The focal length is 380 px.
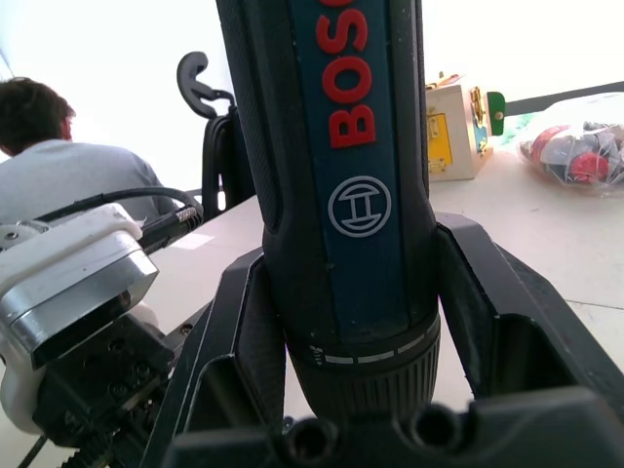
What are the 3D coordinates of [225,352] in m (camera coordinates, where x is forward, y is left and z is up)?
(0.060, 0.014, -0.019)

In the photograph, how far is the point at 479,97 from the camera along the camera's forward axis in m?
0.548

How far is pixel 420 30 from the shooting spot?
0.211 feet

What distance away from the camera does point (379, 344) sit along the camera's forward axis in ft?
0.261

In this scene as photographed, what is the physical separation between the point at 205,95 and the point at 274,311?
1.103 metres

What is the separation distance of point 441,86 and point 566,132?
6.49 inches

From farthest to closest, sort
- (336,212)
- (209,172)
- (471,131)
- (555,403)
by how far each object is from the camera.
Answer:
(209,172) → (471,131) → (336,212) → (555,403)

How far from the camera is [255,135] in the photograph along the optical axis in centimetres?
6.7

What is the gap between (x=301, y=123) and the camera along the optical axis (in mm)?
63

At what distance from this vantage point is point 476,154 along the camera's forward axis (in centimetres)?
53.6

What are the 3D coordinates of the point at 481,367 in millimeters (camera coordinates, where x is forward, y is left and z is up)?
(63, -28, -23)

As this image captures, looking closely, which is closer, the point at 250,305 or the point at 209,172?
the point at 250,305

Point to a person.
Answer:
(58, 186)

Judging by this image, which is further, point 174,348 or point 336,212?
point 174,348

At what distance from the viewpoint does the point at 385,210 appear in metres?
0.069

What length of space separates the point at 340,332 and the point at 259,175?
0.036 m

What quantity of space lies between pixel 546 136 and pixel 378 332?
47.5 centimetres

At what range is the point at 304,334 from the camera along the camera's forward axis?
8.2cm
